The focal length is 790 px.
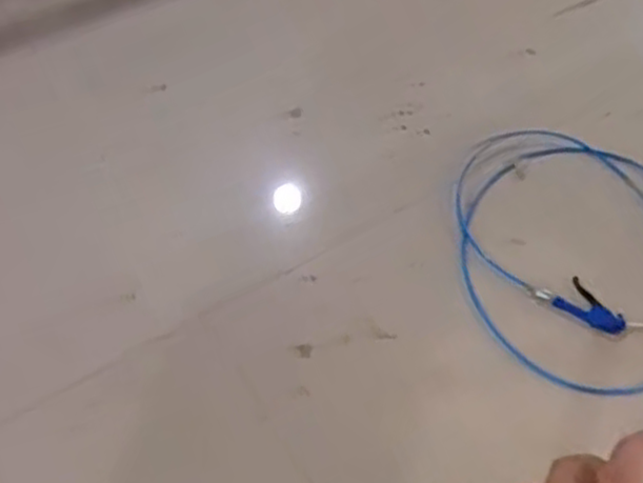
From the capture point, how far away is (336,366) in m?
1.47

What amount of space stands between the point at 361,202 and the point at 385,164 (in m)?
0.11

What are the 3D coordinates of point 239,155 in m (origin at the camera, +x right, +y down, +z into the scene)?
(-0.185, -0.194, 1.780)

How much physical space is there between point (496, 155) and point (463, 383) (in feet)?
1.78

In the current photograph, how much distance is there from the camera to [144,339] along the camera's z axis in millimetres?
1451

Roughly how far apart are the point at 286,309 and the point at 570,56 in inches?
39.84

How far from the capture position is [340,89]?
1801 mm

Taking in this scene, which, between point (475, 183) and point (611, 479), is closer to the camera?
point (611, 479)

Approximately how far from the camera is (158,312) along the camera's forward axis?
148.2cm

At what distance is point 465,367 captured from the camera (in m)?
1.46

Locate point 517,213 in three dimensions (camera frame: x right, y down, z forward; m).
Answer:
(0.407, -0.059, 1.642)

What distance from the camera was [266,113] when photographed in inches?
68.68

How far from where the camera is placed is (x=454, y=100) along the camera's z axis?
1792mm

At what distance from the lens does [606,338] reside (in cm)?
151.9

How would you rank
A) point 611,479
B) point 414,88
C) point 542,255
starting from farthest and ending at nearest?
point 414,88 > point 542,255 > point 611,479

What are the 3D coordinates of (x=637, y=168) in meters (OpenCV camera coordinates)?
(0.687, -0.158, 1.711)

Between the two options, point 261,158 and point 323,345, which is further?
point 261,158

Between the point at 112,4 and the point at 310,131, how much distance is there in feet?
2.01

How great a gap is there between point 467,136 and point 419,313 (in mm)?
453

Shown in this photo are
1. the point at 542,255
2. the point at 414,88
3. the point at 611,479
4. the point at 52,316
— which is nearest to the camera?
the point at 611,479

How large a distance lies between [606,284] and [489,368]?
1.031ft

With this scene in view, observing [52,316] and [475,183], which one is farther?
[475,183]

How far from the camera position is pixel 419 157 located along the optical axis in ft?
5.62
